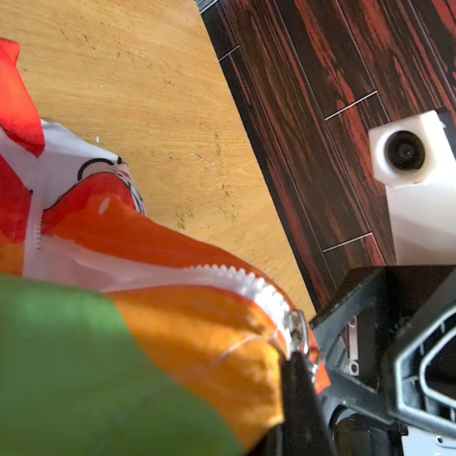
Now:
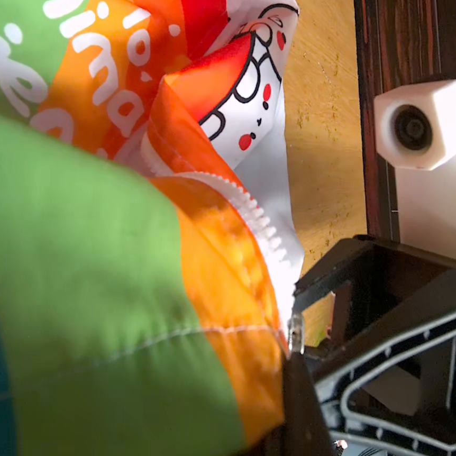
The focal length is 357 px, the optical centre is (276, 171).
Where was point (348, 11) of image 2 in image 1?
[219, 86]
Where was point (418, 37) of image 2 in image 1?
[291, 86]
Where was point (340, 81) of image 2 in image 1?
[226, 156]
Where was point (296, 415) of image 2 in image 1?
on the gripper
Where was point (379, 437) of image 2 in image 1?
moved
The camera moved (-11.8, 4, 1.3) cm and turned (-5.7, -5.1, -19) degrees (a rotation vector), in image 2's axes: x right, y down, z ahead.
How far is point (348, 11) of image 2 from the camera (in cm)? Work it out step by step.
Match in image 1: (219, 86)
Lens distortion: small, but non-square pixels can throw off triangulation
Depth by eye ≈ 67.2 cm
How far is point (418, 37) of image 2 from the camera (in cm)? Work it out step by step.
Match in image 1: (291, 86)
Lens distortion: small, but non-square pixels can throw off triangulation
Depth by eye ≈ 69.2 cm
